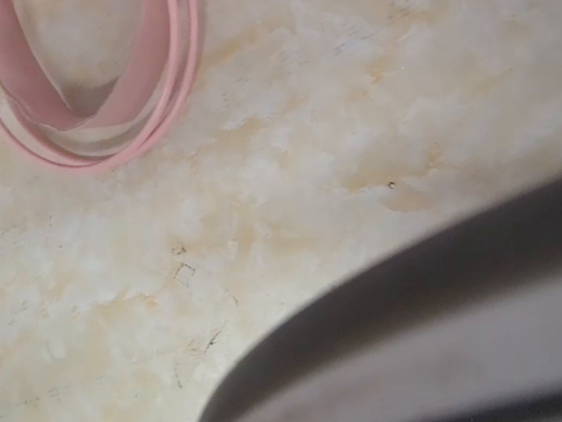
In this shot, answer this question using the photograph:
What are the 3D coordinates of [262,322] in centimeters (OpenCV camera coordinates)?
(-1.4, 6.4, 34.5)

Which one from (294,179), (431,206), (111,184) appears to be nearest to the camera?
(431,206)

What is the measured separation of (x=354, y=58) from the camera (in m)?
0.325

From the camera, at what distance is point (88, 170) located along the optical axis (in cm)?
36.8

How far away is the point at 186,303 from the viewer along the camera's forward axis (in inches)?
14.15

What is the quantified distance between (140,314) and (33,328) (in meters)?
0.094

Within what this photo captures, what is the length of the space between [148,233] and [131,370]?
89 millimetres

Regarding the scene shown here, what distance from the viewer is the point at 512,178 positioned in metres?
0.305

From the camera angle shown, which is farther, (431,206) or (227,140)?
(227,140)

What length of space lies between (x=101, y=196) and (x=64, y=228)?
3.9 centimetres

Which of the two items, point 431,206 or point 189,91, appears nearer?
point 431,206

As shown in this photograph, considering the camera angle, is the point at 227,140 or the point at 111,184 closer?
the point at 227,140

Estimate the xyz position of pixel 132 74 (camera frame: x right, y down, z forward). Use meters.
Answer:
(-0.090, -0.077, 0.311)

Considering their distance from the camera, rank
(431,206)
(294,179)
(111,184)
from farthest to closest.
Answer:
1. (111,184)
2. (294,179)
3. (431,206)

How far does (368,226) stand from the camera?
1.069 feet

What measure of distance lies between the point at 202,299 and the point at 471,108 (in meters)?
0.194

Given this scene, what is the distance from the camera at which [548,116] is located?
299 mm

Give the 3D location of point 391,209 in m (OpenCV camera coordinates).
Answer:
(0.060, -0.002, 0.322)

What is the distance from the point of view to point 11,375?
0.402 m

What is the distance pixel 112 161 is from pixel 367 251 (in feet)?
0.545

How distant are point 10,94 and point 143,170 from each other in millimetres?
101

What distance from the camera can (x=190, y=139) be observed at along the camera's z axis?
0.356m

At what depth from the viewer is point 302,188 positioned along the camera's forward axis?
13.22 inches
